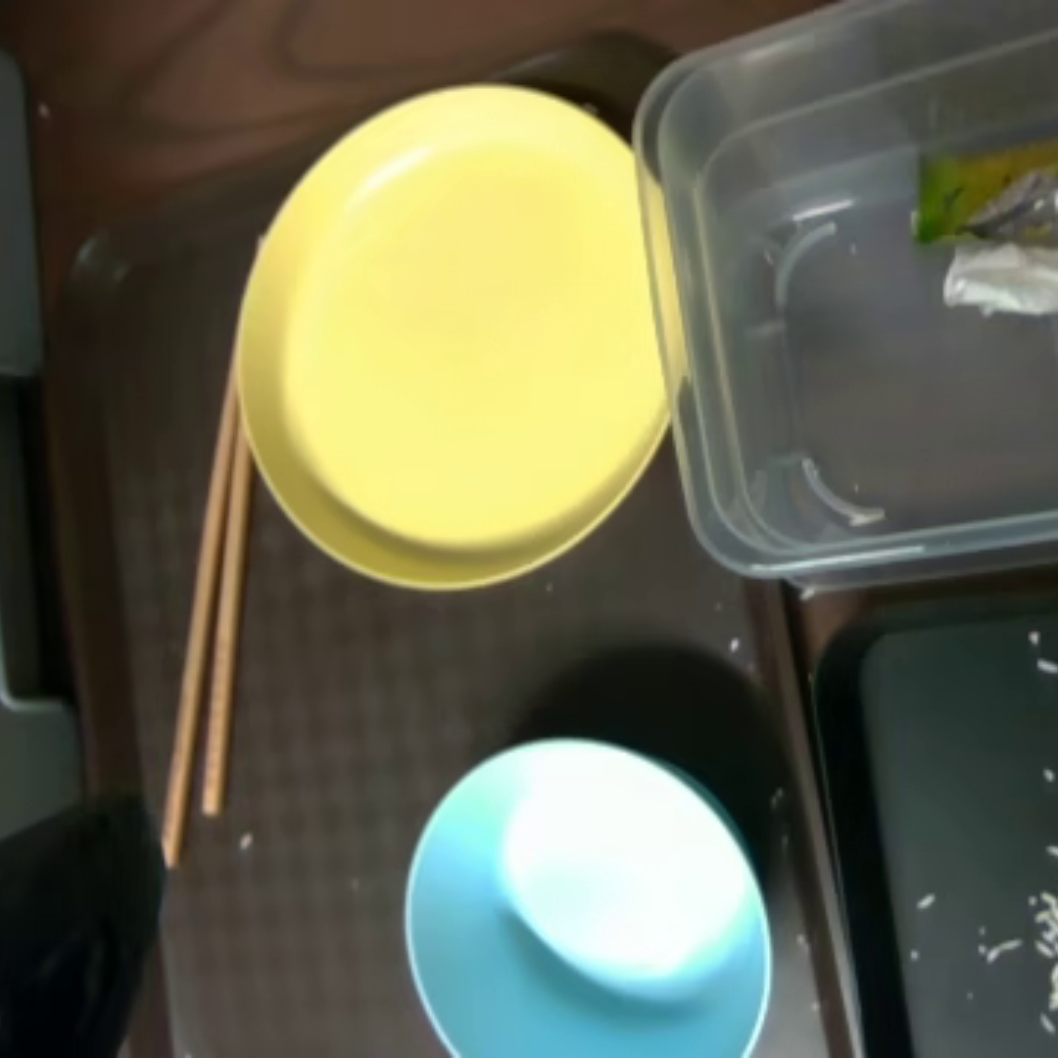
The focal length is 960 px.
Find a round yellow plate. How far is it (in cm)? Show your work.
Position in the image: (445, 348)
Edge pixels: (413, 100), (477, 584)
Apparent size = √((477 - 413)² + (584 - 100)²) = 488 px
Real size ≈ 18.5 cm
Depth = focal length × real size / apparent size = 960 × 18.5 / 488 = 36.4 cm
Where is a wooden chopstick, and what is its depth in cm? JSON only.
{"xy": [230, 409], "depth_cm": 39.6}
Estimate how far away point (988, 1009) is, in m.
0.294
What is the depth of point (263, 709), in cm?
39.0
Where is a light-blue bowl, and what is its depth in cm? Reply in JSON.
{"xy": [583, 897], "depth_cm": 33.8}
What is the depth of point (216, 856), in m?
0.393
